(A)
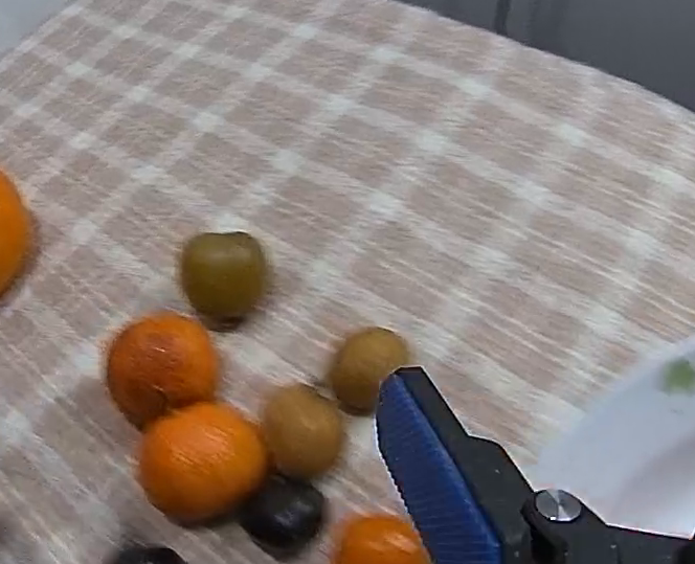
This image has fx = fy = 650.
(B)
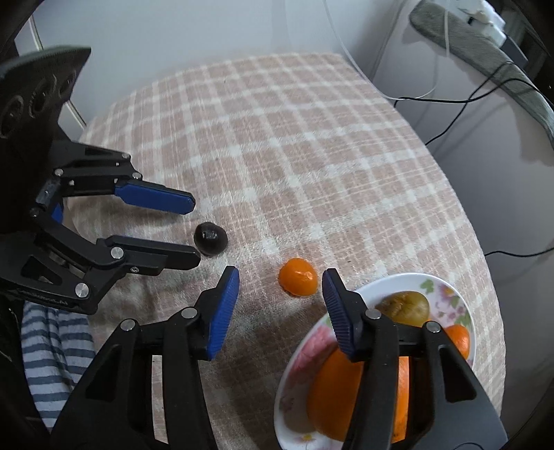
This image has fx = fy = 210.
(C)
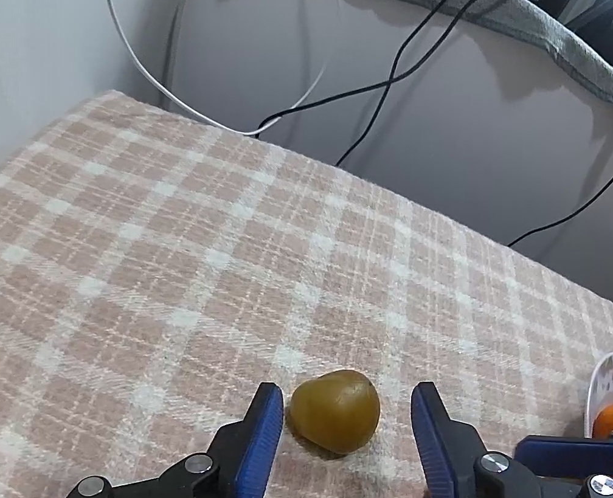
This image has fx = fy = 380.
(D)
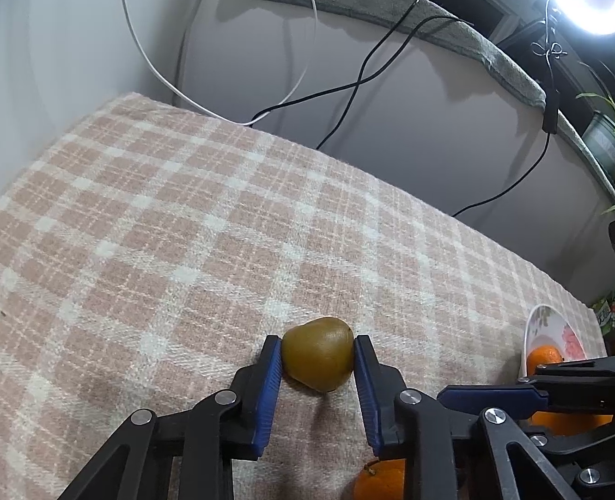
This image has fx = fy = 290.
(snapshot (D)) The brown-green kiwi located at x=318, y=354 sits 0.105 metres from the camera.
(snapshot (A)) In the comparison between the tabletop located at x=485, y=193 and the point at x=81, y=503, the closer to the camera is the point at x=81, y=503.
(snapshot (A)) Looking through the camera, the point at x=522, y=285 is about 0.230 metres away.
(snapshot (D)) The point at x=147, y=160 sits 0.167 metres from the camera.
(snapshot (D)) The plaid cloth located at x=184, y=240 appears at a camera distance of 0.142 metres.
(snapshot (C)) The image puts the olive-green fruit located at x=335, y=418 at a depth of 0.123 metres.
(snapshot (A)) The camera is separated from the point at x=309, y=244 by 0.247 metres.
